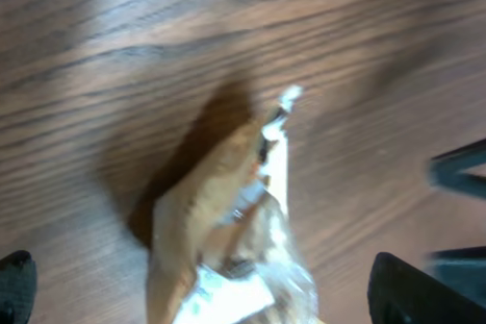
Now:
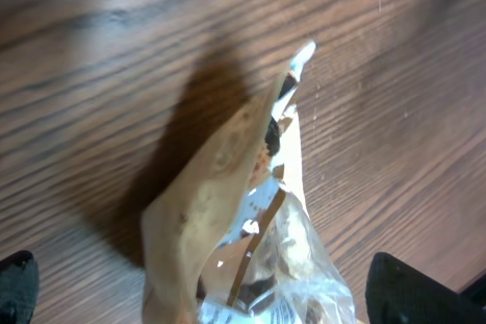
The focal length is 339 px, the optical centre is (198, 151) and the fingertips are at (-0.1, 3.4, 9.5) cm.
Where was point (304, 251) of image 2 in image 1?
[280, 240]
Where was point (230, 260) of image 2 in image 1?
[224, 238]
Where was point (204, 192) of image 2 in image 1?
[209, 184]
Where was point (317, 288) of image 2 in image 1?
[286, 272]
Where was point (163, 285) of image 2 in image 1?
[168, 257]
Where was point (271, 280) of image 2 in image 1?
[251, 260]
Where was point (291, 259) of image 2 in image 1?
[269, 247]
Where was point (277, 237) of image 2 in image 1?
[260, 227]
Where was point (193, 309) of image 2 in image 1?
[192, 270]
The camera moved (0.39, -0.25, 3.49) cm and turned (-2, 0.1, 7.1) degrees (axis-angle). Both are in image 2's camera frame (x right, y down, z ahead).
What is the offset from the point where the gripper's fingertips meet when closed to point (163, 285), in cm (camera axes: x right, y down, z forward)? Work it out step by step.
Same point in image 1: (168, 257)
Lens distortion: small
Corrected for the turn = (168, 257) rotated by (2, -0.1, -7.1) degrees = (180, 247)
Disparity in y = 247 - 285 = -38 px
Pixels from centre = 247 - 151 = 96 px
Depth = (focal length · move down - pixels from centre · move ahead) / disparity = (339 · (-0.25) - 96 · 3.49) / (-38) = (-84.75 - 335.04) / (-38) = -419.79 / (-38) = 11.0 cm
Right of the camera = (x - centre x) · depth / focal length = (163 - 198) · 11.0 / 339 = -1.1 cm
Down from the camera = (y - centre y) · depth / focal length = (285 - 151) · 11.0 / 339 = 4.3 cm
Offset = (right, down, depth) - fingertips = (-1.1, 4.3, 11.0) - (-0.1, 3.4, 9.5) = (-1.0, 0.9, 1.5) cm
If I closed now, would that point be between the fingertips? maybe
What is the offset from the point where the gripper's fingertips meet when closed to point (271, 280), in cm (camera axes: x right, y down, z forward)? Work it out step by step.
Same point in image 1: (251, 260)
Lens distortion: small
Corrected for the turn = (251, 260) rotated by (2, -0.1, -7.1) degrees = (262, 240)
Disparity in y = 240 - 280 = -40 px
Pixels from centre = 240 - 151 = 89 px
Depth = (focal length · move down - pixels from centre · move ahead) / disparity = (339 · (-0.25) - 89 · 3.49) / (-40) = (-84.75 - 310.61) / (-40) = -395.36 / (-40) = 9.9 cm
Right of the camera = (x - centre x) · depth / focal length = (271 - 198) · 9.9 / 339 = 2.1 cm
Down from the camera = (y - centre y) · depth / focal length = (280 - 151) · 9.9 / 339 = 3.8 cm
Offset = (right, down, depth) - fingertips = (2.1, 3.8, 9.9) - (-0.1, 3.4, 9.5) = (2.2, 0.4, 0.4) cm
If I closed now, would that point be between the fingertips? maybe
